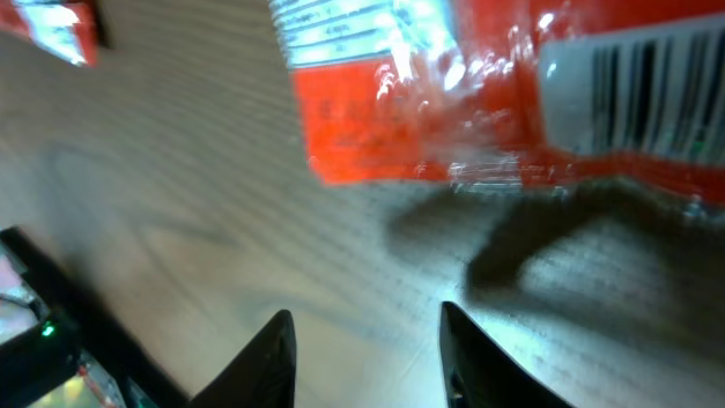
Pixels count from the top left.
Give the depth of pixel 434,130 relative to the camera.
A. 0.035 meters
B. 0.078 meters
B. 0.078 meters
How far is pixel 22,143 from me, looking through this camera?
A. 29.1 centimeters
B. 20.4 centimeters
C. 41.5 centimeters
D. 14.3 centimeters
A. 29.1 centimeters
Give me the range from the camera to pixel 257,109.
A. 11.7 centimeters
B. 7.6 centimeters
A. 11.7 centimeters
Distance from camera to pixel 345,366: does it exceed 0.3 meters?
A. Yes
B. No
B. No
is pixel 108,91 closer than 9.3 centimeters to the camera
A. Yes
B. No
B. No
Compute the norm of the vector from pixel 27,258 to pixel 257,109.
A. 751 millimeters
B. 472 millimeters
B. 472 millimeters
